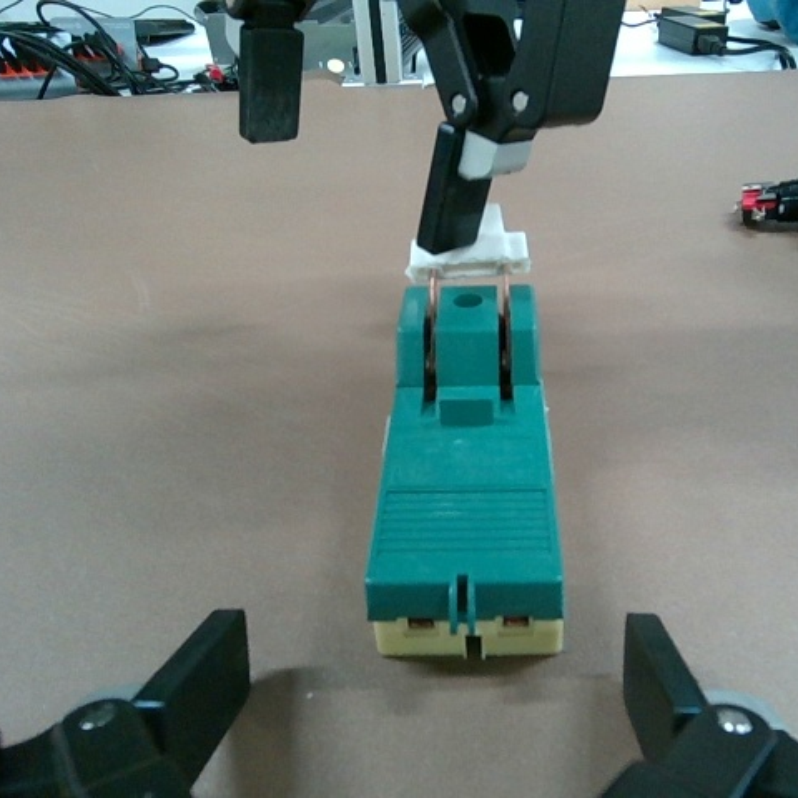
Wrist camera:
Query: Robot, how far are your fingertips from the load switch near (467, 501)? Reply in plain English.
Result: The distance from the fingertips to the load switch near (467, 501) is 44 millimetres.
